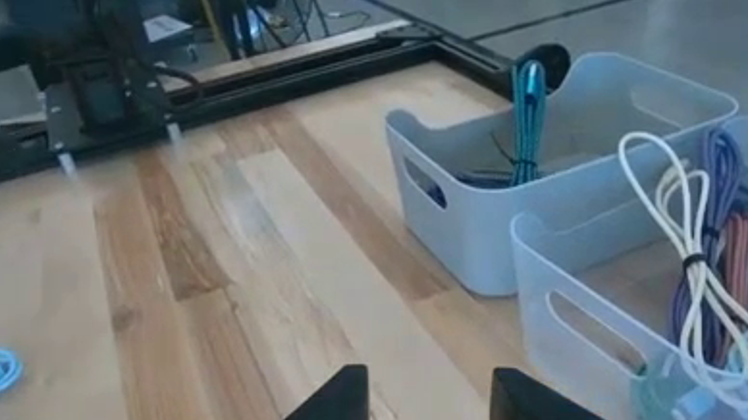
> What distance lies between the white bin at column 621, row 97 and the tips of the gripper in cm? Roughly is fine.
42 cm.
